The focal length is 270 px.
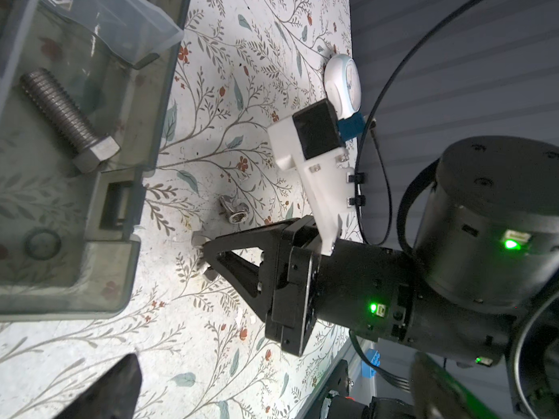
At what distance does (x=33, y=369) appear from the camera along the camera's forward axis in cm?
13.9

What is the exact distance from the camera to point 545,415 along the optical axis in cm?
13.9

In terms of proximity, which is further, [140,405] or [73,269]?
[140,405]

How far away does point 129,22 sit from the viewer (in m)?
0.152

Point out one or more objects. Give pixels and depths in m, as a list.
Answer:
- round white clock [343, 78]: 0.460 m
- translucent grey-green plastic organiser box [13, 198]: 0.134 m
- floral-patterned counter [160, 348]: 0.200 m
- silver hex-head screw [68, 118]: 0.142 m
- short silver threaded sleeve [235, 211]: 0.268 m

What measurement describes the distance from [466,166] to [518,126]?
0.532m

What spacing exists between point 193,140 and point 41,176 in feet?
0.368

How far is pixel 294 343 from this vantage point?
16.5 centimetres

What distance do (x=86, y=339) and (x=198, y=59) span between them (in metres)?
0.219

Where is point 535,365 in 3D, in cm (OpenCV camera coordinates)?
(13.4, 7.6, 14.3)

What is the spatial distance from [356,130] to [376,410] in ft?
1.259

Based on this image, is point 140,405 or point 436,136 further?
point 436,136

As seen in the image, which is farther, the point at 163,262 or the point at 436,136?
the point at 436,136

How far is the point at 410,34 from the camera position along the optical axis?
58.8 cm

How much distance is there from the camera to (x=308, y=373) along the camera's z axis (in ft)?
1.294

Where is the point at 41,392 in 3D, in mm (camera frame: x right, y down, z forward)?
(-128, 92, 141)

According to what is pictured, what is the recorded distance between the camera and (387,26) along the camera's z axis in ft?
2.005

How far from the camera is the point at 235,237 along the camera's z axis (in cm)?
20.9
